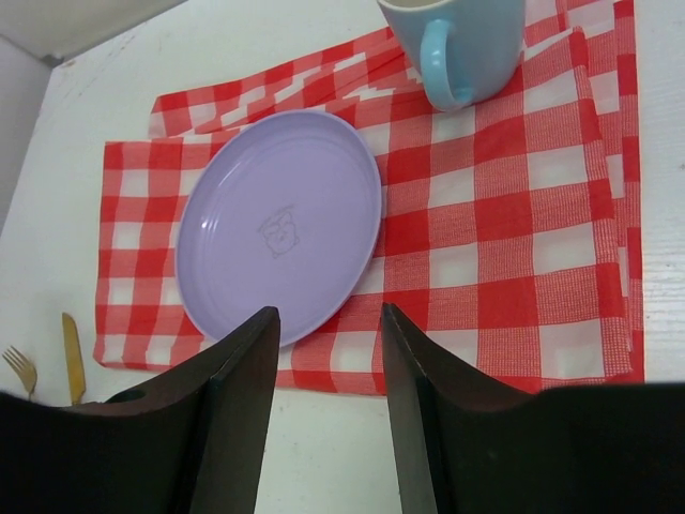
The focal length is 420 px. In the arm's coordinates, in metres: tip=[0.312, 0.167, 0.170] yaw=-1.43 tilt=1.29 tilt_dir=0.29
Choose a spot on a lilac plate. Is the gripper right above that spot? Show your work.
Lilac plate: pixel (282, 220)
Going straight down, the gripper lands at: (440, 360)
Offset right in the picture ≈ -0.122 m
Offset up in the picture ≈ 0.124 m
Picture right, in the arm's axes = (cos(yaw), sin(yaw)) = (cos(-1.43), sin(-1.43)) = (0.140, -0.990)
Picture up, in the arm's axes = (-sin(yaw), cos(yaw)) = (0.990, 0.140)
Move = offset right × picture right + offset up × picture up = -0.122 × (0.140, -0.990) + 0.124 × (0.990, 0.140) = (0.106, 0.138) m
Goal = tip + move = (0.312, 0.167) + (0.106, 0.138) = (0.418, 0.305) m
Distance to move = √(0.106² + 0.138²) = 0.174 m
Lined up (within 0.02 m)? 0.174 ≥ 0.02, so no
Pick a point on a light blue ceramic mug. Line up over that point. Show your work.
Light blue ceramic mug: pixel (462, 43)
Going straight down, the gripper lands at: (440, 360)
Offset right in the picture ≈ 0.050 m
Offset up in the picture ≈ 0.162 m
Picture right, in the arm's axes = (cos(yaw), sin(yaw)) = (cos(-1.43), sin(-1.43)) = (0.140, -0.990)
Picture up, in the arm's axes = (-sin(yaw), cos(yaw)) = (0.990, 0.140)
Move = offset right × picture right + offset up × picture up = 0.050 × (0.140, -0.990) + 0.162 × (0.990, 0.140) = (0.167, -0.027) m
Goal = tip + move = (0.312, 0.167) + (0.167, -0.027) = (0.479, 0.140) m
Distance to move = √(0.167² + (-0.027)²) = 0.169 m
Lined up already (within 0.02 m)? 0.169 ≥ 0.02, so no
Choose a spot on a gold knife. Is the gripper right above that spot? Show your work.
Gold knife: pixel (72, 348)
Going straight down, the gripper lands at: (440, 360)
Offset right in the picture ≈ -0.407 m
Offset up in the picture ≈ 0.046 m
Picture right, in the arm's axes = (cos(yaw), sin(yaw)) = (cos(-1.43), sin(-1.43)) = (0.140, -0.990)
Picture up, in the arm's axes = (-sin(yaw), cos(yaw)) = (0.990, 0.140)
Move = offset right × picture right + offset up × picture up = -0.407 × (0.140, -0.990) + 0.046 × (0.990, 0.140) = (-0.011, 0.409) m
Goal = tip + move = (0.312, 0.167) + (-0.011, 0.409) = (0.301, 0.576) m
Distance to move = √((-0.011)² + 0.409²) = 0.409 m
Lined up (within 0.02 m)? 0.409 ≥ 0.02, so no
